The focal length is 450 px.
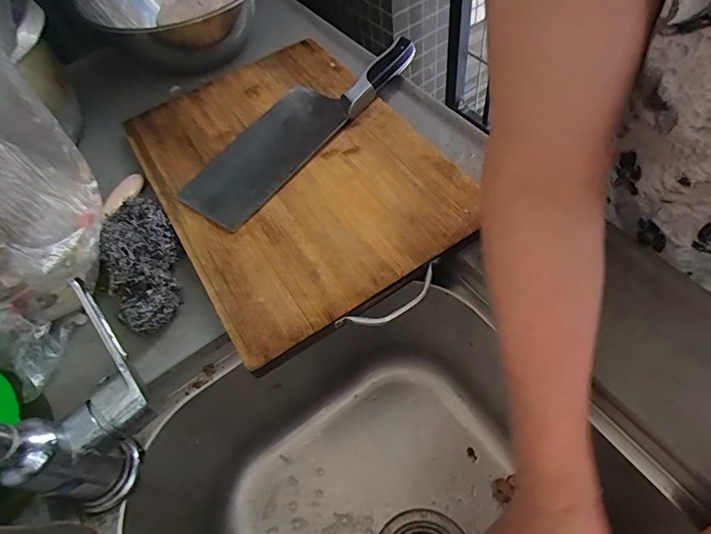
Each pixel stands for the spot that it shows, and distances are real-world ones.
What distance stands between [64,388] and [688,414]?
47.0 centimetres

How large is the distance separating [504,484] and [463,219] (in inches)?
11.45

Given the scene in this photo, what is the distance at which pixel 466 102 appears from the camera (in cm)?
140.4

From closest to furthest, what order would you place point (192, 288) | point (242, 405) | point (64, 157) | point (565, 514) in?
point (565, 514), point (64, 157), point (192, 288), point (242, 405)

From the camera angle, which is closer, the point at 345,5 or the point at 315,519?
the point at 315,519

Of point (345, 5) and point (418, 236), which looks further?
point (345, 5)

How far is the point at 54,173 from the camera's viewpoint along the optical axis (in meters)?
0.355

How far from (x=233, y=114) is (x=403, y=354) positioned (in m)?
0.344

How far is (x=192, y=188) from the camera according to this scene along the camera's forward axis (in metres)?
0.444

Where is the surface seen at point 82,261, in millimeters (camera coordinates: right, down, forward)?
(-218, -4, 365)

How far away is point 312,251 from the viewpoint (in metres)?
0.391

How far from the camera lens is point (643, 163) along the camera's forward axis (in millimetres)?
299

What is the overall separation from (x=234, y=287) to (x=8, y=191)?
0.166m

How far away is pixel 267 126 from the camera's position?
1.586ft

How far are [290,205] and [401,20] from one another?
1.050 metres

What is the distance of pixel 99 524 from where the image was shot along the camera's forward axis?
1.113 feet

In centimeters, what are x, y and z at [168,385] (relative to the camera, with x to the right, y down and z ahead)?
(-15.4, 9.8, 37.6)

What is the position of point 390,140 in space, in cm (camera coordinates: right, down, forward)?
(3.6, -12.9, 45.6)

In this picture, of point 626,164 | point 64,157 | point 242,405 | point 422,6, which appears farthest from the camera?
point 422,6

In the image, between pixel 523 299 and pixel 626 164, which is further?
pixel 626 164

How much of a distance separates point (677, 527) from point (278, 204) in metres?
0.487

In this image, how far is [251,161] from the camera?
450 mm

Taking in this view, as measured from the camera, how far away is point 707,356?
0.317m
